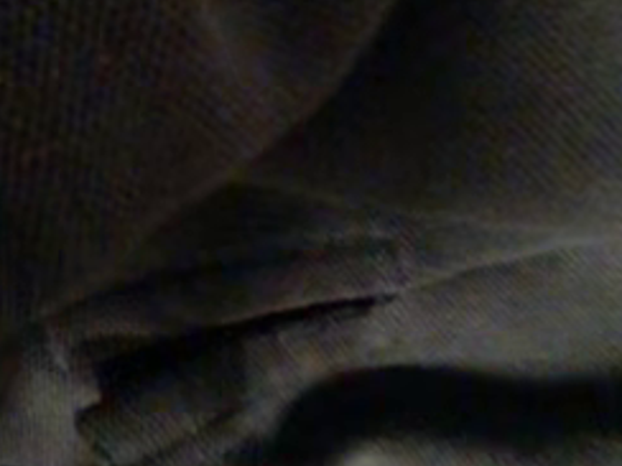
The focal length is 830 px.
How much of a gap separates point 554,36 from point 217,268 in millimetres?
47

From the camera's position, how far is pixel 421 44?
8.9cm

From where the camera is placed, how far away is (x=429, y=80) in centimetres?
9.0

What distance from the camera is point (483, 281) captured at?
12.4 cm

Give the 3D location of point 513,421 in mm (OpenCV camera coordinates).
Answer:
(28, 27, 129)

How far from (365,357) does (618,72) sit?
51mm

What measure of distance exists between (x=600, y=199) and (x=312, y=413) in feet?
0.161

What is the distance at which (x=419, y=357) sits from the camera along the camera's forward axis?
12.4 centimetres

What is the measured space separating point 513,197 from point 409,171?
0.44 inches

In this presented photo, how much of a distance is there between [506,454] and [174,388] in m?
0.050

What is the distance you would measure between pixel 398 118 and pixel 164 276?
0.118 feet

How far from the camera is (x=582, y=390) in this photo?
133 millimetres

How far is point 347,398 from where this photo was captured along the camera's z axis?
12.1 centimetres

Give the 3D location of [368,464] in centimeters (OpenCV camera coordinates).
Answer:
(0.7, 3.3, 12.1)

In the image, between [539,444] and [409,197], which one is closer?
[409,197]

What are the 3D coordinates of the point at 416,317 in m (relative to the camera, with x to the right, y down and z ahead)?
(0.014, 0.012, 0.122)

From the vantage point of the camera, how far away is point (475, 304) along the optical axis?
125 millimetres

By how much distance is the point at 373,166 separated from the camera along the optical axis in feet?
0.302

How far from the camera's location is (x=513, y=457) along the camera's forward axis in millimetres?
128
